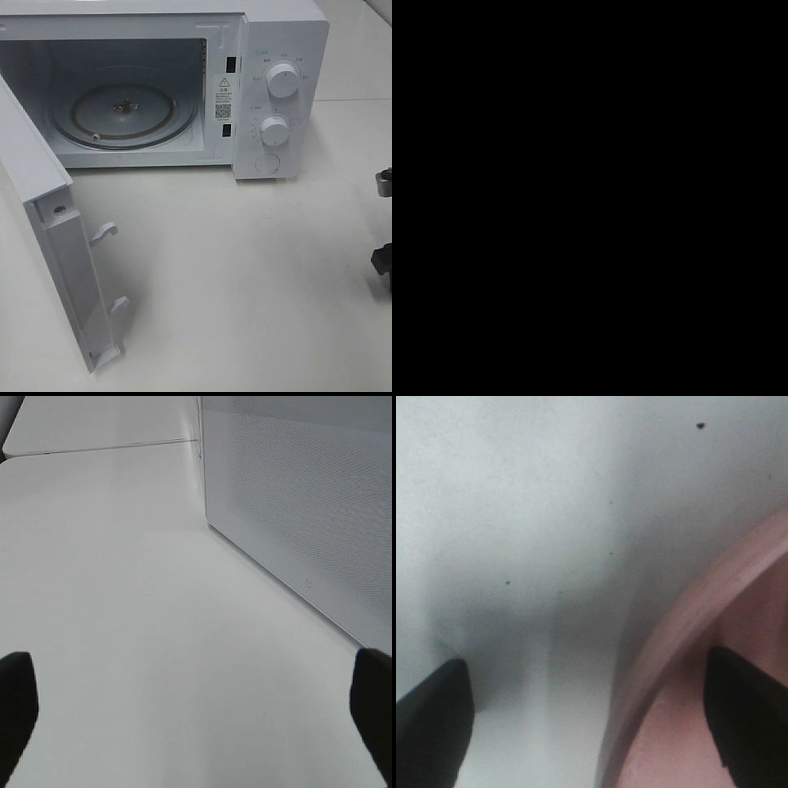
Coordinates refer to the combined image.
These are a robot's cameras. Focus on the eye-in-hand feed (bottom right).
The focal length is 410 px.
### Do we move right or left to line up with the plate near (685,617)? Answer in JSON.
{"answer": "right"}

